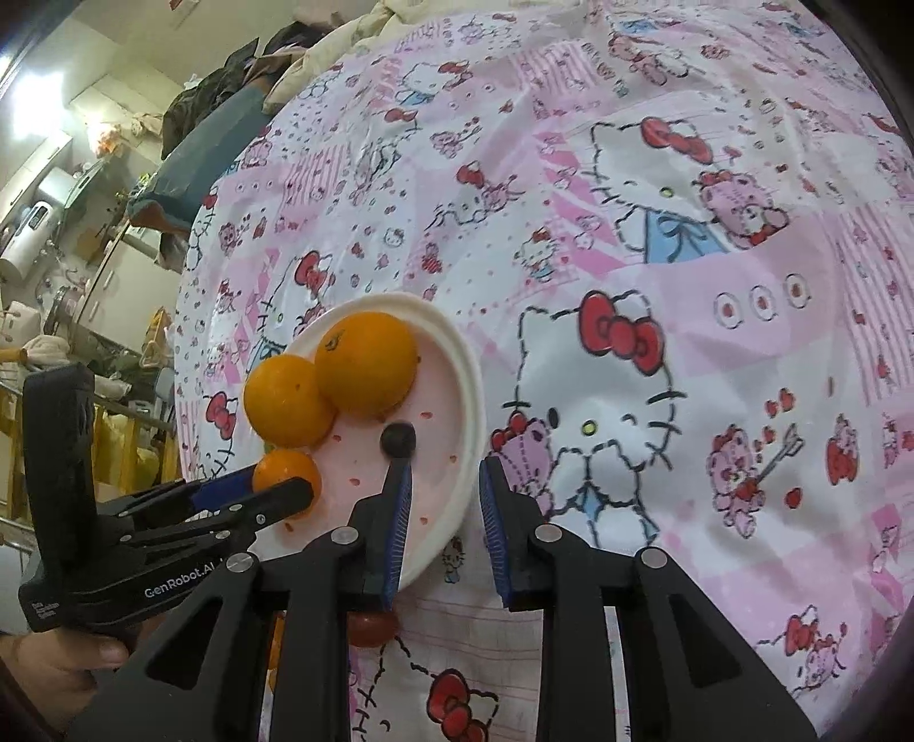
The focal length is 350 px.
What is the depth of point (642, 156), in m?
0.17
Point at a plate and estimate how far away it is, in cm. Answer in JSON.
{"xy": [457, 365], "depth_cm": 18.4}
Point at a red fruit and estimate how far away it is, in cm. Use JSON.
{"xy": [373, 628], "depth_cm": 15.0}
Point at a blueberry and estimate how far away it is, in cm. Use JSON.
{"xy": [398, 439], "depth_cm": 19.8}
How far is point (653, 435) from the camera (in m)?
0.13
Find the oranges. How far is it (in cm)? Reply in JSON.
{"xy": [288, 399], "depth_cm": 20.6}
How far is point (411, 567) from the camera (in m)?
0.15
